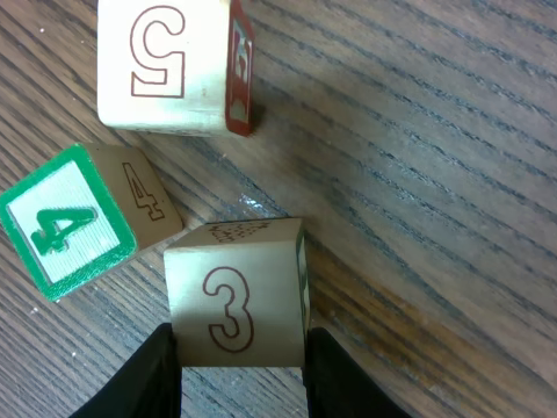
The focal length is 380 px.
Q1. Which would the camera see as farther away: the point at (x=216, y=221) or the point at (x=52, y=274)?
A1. the point at (x=216, y=221)

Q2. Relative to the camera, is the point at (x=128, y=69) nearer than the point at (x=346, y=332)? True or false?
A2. true

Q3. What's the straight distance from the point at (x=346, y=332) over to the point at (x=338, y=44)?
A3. 0.082 m

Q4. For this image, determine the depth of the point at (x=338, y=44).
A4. 0.105 m

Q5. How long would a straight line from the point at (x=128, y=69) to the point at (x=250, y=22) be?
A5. 0.042 m

